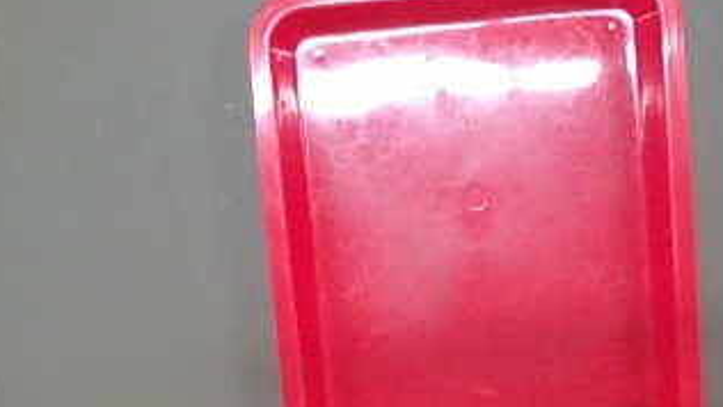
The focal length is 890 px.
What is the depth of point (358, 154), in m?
0.57
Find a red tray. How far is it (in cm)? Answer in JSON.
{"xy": [474, 133], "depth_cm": 56.9}
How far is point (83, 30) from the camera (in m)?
0.57
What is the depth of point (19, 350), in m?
0.60
